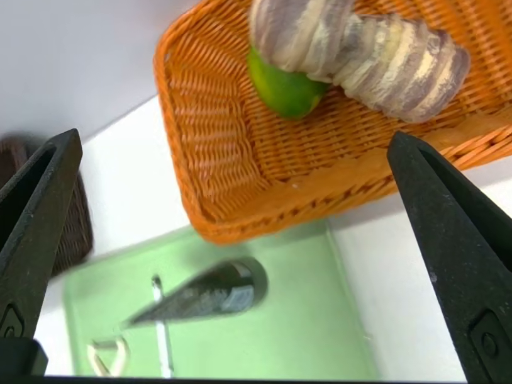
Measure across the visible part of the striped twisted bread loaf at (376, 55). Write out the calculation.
Actual size ~ 14.6 cm
Opposite edges: (252, 2), (459, 91)
Size in the image = sqrt((459 - 252)**2 + (91 - 2)**2) = 225 px
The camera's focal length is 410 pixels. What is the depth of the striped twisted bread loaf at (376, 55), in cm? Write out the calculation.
Distance = focal length * actual size / size in the image = 410 * 14.6 / 225 = 26.6 cm
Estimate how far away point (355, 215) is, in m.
0.337
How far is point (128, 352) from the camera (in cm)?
47.4
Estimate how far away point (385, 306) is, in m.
0.316
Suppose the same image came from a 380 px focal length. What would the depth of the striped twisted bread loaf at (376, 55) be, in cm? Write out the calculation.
Distance = focal length * actual size / size in the image = 380 * 14.6 / 225 = 24.7 cm
